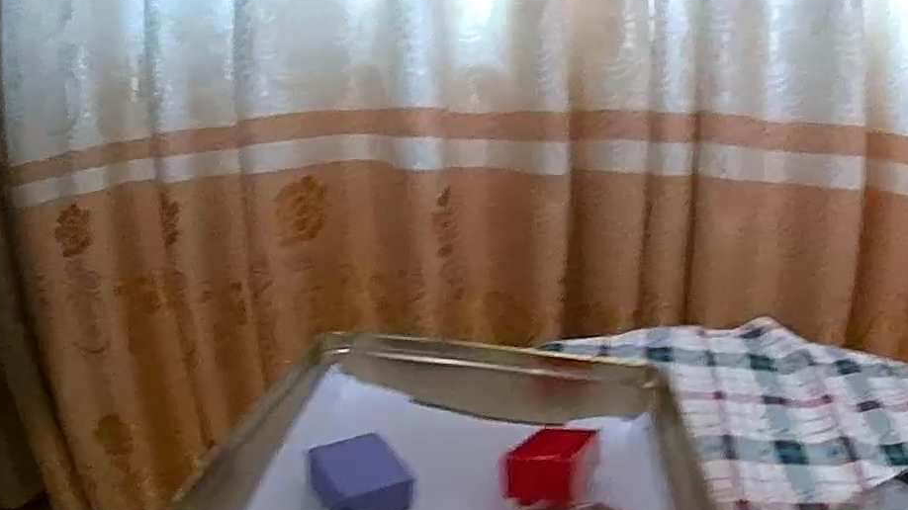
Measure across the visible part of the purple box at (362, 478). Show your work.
Physical size ≈ 4.5 cm
Edges: (311, 491), (408, 468)
Size in pixels = sqrt((408 - 311)^2 + (491 - 468)^2) = 100 px
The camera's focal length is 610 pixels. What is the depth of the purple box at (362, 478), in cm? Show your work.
Distance from the camera = focal length * physical size / size in pixels = 610 * 4.5 / 100 = 27.4 cm
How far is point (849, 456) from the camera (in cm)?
31.1
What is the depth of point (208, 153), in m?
0.69
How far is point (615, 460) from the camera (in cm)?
31.0
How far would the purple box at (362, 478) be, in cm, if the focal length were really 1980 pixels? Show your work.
Distance from the camera = focal length * physical size / size in pixels = 1980 * 4.5 / 100 = 89.1 cm
